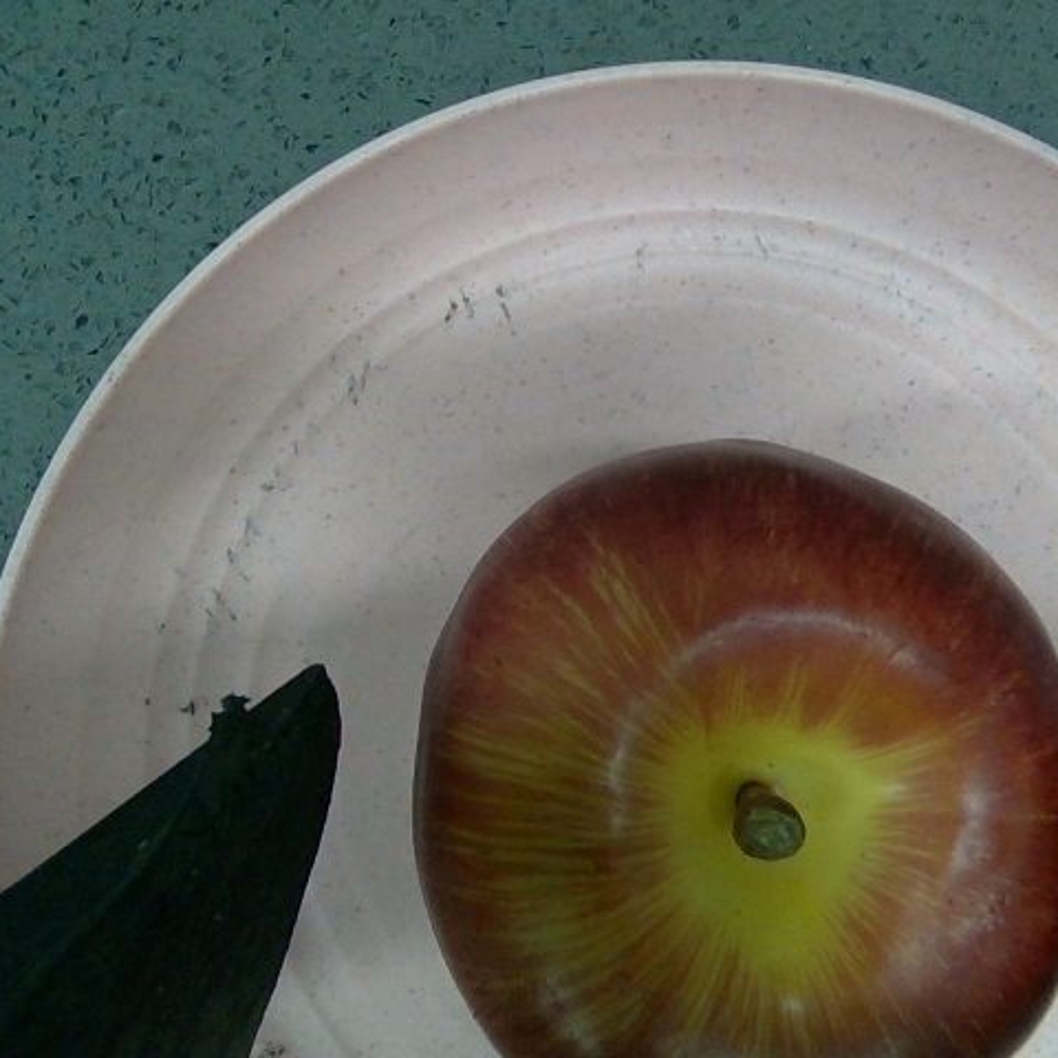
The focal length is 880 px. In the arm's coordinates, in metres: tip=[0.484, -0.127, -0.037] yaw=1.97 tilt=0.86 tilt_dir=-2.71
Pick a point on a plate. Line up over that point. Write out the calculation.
Plate: pixel (569, 274)
Spot straight below the gripper: (705, 702)
Offset right in the image ≈ -0.020 m
Offset up in the image ≈ 0.083 m
Image right, in the arm's axes = (cos(yaw), sin(yaw)) = (cos(1.97), sin(1.97)) = (-0.389, 0.921)
Image up, in the arm's axes = (-sin(yaw), cos(yaw)) = (-0.921, -0.389)
Move = offset right · image right + offset up · image up = -0.020 · (-0.389, 0.921) + 0.083 · (-0.921, -0.389) = (-0.069, -0.051) m
Target = tip + move = (0.484, -0.127) + (-0.069, -0.051) = (0.415, -0.178) m
Distance to move = √((-0.069)² + (-0.051)²) = 0.086 m
Lined up before moving (within 0.02 m)? 0.086 ≥ 0.02, so no
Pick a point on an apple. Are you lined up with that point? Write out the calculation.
Apple: pixel (757, 787)
Spot straight below the gripper: (705, 702)
Offset right in the image ≈ 0.003 m
Offset up in the image ≈ -0.010 m
Image right, in the arm's axes = (cos(yaw), sin(yaw)) = (cos(1.97), sin(1.97)) = (-0.389, 0.921)
Image up, in the arm's axes = (-sin(yaw), cos(yaw)) = (-0.921, -0.389)
Move = offset right · image right + offset up · image up = 0.003 · (-0.389, 0.921) + (-0.010) · (-0.921, -0.389) = (0.008, 0.007) m
Target = tip + move = (0.484, -0.127) + (0.008, 0.007) = (0.492, -0.120) m
Distance to move = √(0.008² + 0.007²) = 0.011 m
Lined up (within 0.02 m)? 0.011 < 0.02, so yes
